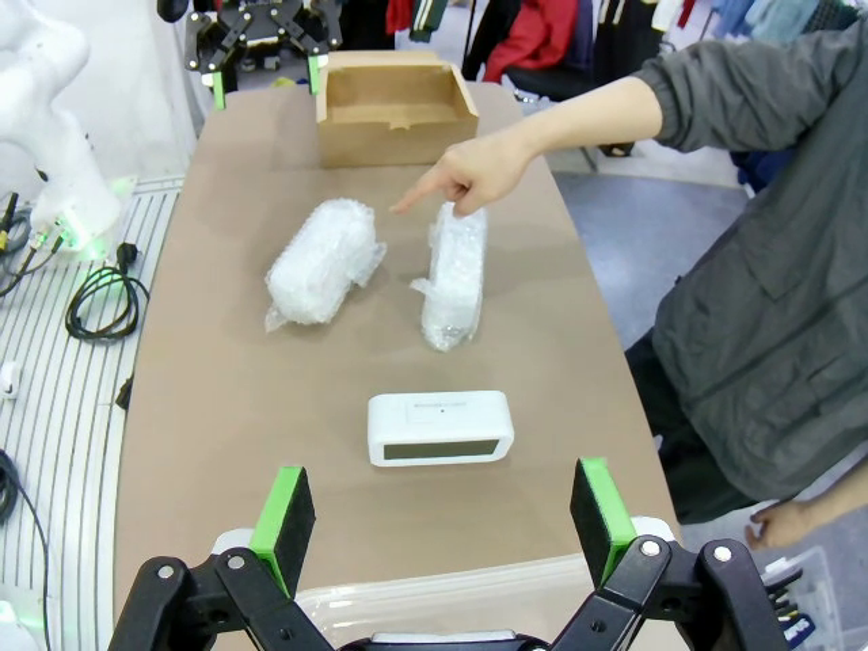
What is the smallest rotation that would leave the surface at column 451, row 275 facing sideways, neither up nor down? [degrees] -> 85
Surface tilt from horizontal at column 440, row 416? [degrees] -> 1
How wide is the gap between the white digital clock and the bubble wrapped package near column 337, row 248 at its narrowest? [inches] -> 5
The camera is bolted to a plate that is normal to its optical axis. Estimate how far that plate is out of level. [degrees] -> 35
